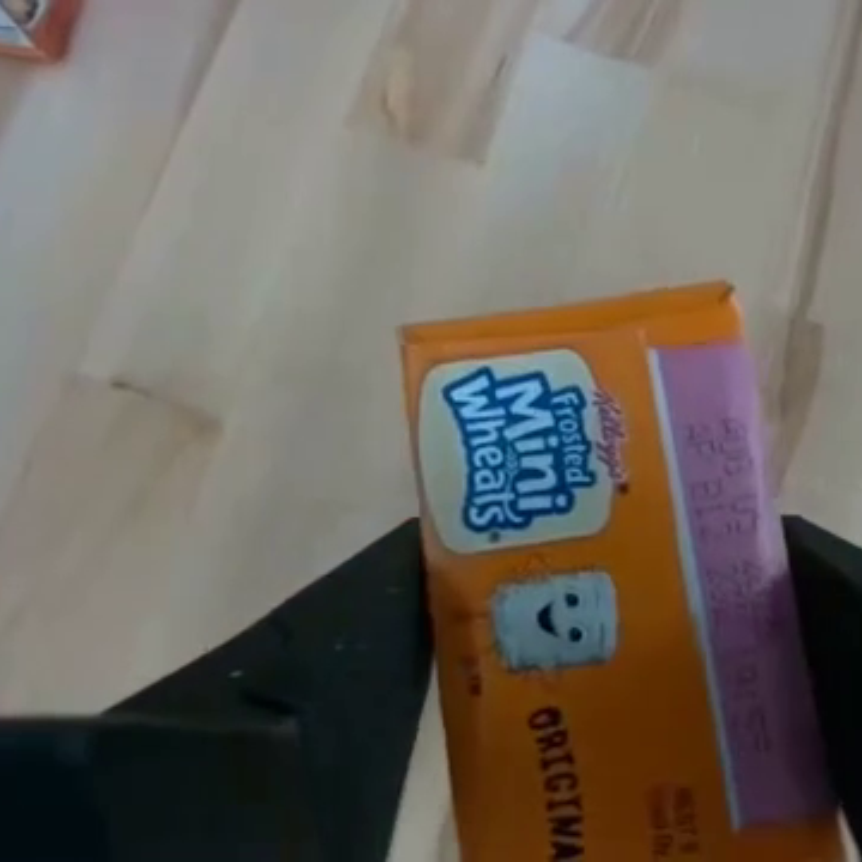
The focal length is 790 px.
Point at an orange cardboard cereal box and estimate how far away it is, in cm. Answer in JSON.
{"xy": [635, 750], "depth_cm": 8.5}
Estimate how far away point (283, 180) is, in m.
0.225
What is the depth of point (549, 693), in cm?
8.6
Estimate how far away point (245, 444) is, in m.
0.210
